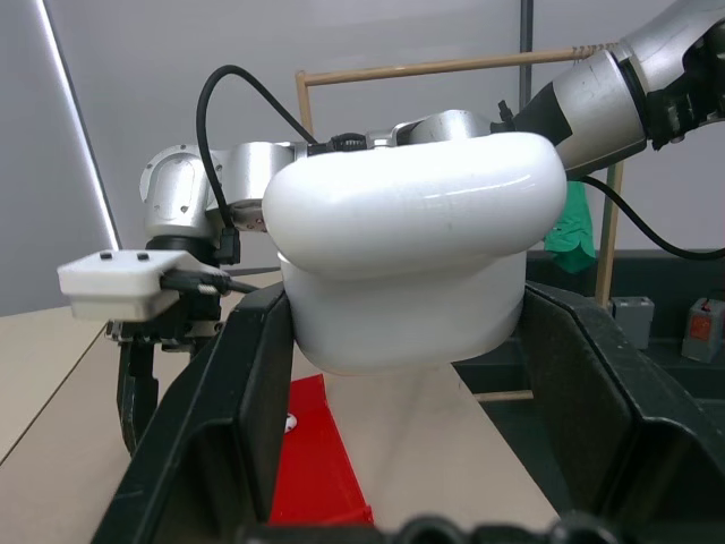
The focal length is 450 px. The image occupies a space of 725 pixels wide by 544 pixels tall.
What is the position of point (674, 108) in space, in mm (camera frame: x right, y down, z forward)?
(185, -98, 262)

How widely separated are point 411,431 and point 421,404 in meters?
0.031

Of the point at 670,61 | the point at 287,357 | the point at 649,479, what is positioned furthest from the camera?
the point at 670,61

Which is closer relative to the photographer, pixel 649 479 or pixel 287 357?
pixel 649 479

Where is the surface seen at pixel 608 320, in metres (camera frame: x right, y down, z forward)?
(0.041, 0.008, 0.075)

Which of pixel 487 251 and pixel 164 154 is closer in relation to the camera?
pixel 487 251

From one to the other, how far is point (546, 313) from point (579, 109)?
0.247 m

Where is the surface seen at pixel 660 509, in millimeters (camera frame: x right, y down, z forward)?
(41, 33, 61)

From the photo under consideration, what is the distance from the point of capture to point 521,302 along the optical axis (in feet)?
0.315

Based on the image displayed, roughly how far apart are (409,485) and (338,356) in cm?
23.4

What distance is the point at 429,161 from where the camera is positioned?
0.076 meters

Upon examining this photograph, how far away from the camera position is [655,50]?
26.1cm

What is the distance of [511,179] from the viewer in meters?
0.073

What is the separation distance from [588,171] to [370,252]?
28.5cm

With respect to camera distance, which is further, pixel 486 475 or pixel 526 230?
pixel 486 475

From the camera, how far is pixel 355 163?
7.6 cm

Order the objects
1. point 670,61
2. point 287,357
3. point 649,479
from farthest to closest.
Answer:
point 670,61
point 287,357
point 649,479

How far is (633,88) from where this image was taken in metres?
0.270

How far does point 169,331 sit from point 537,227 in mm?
227

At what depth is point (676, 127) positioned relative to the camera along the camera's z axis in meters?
0.265

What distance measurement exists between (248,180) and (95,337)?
38.7 cm

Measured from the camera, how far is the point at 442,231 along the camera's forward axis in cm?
7.4

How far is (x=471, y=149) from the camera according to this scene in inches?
3.02
